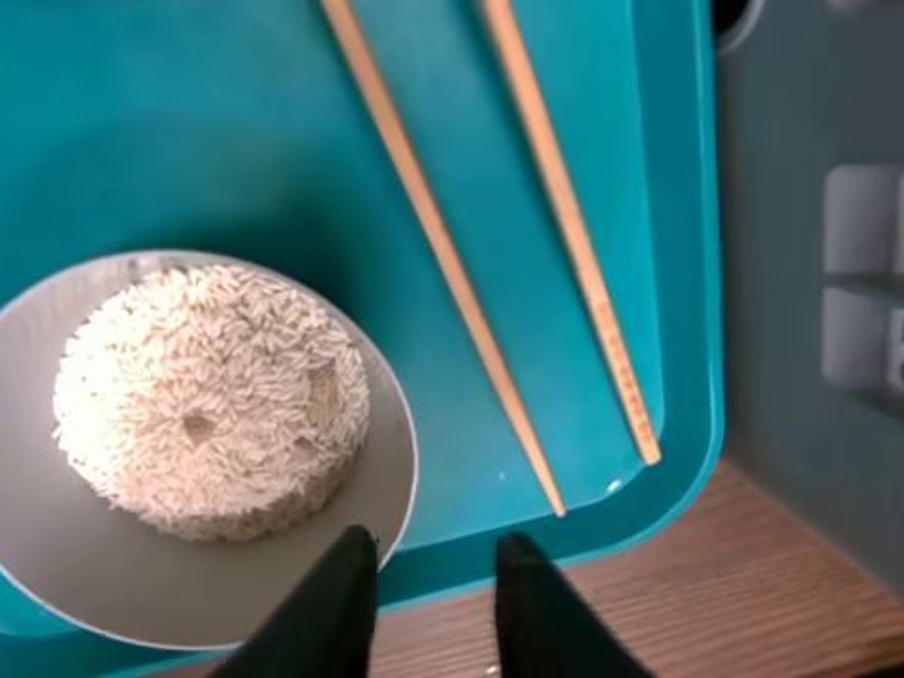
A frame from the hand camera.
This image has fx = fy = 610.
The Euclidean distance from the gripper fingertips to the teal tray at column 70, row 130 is 0.161 m.
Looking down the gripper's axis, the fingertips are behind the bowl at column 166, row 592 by 0.063 m.
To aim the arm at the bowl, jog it 0.084 m to the left and 0.080 m down.
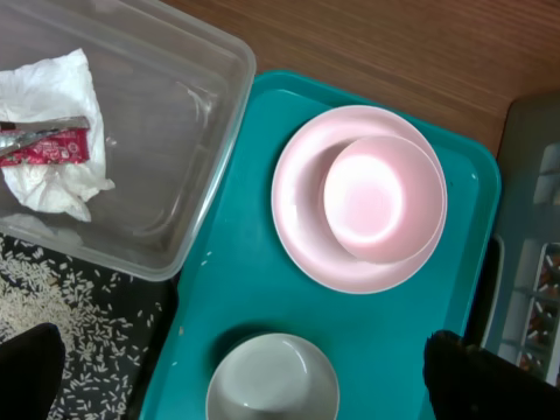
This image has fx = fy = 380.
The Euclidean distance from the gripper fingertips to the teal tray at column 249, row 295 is 0.286 m.
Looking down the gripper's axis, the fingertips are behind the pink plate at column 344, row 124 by 0.308 m.
